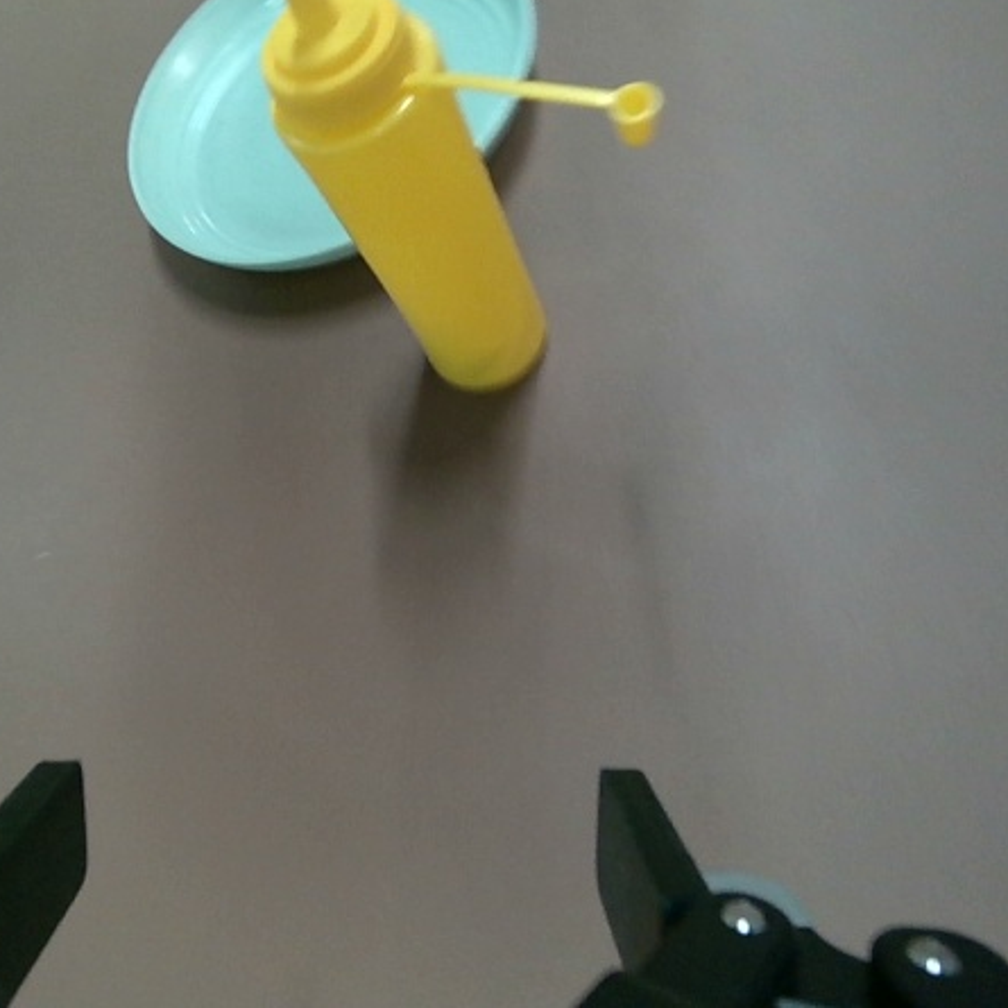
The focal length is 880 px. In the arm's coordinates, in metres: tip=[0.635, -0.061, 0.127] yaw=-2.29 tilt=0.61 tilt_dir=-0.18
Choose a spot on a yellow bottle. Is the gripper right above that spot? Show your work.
Yellow bottle: at (383, 141)
Spot straight below the gripper: (509, 805)
Offset right in the picture ≈ 0.010 m (measured in the arm's xy plane; from this camera angle, the point appears left of the landing spot)
Offset up in the picture ≈ 0.147 m
Picture right, in the arm's axes = (cos(yaw), sin(yaw)) = (cos(-2.29), sin(-2.29)) = (-0.659, -0.752)
Picture up, in the arm's axes = (-sin(yaw), cos(yaw)) = (0.752, -0.659)
Move = offset right · picture right + offset up · picture up = 0.010 · (-0.659, -0.752) + 0.147 · (0.752, -0.659) = (0.104, -0.104) m
Goal = tip + move = (0.635, -0.061) + (0.104, -0.104) = (0.739, -0.165) m
Distance to move = √(0.104² + (-0.104)²) = 0.147 m
Lined up (within 0.02 m)? 0.147 ≥ 0.02, so no
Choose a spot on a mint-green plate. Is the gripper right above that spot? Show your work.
Mint-green plate: at (216, 182)
Spot straight below the gripper: (509, 805)
Offset right in the picture ≈ -0.123 m
Offset up in the picture ≈ 0.279 m
Picture right, in the arm's axes = (cos(yaw), sin(yaw)) = (cos(-2.29), sin(-2.29)) = (-0.659, -0.752)
Picture up, in the arm's axes = (-sin(yaw), cos(yaw)) = (0.752, -0.659)
Move = offset right · picture right + offset up · picture up = -0.123 · (-0.659, -0.752) + 0.279 · (0.752, -0.659) = (0.291, -0.091) m
Goal = tip + move = (0.635, -0.061) + (0.291, -0.091) = (0.926, -0.152) m
Distance to move = √(0.291² + (-0.091)²) = 0.305 m
Lined up (within 0.02 m)? 0.305 ≥ 0.02, so no
